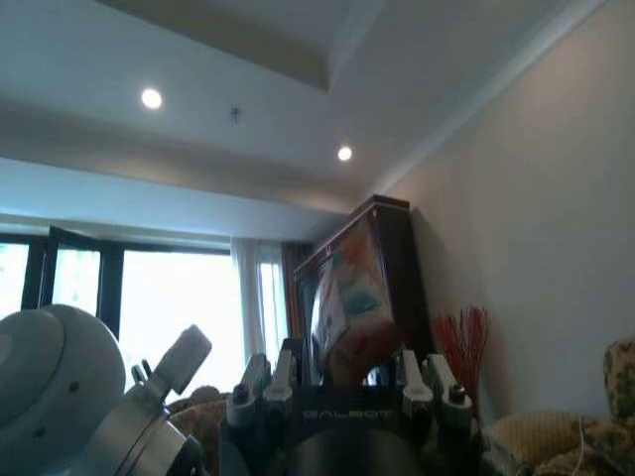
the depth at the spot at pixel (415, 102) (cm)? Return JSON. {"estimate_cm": 256.1}
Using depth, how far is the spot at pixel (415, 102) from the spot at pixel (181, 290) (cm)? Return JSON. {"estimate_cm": 287.8}
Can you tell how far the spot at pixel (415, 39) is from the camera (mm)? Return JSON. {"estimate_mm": 2081}
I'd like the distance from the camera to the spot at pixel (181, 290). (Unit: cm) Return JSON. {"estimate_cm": 367.5}
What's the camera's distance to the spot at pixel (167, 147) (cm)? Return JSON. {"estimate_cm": 261.7}
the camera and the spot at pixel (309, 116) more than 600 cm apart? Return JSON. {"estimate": false}
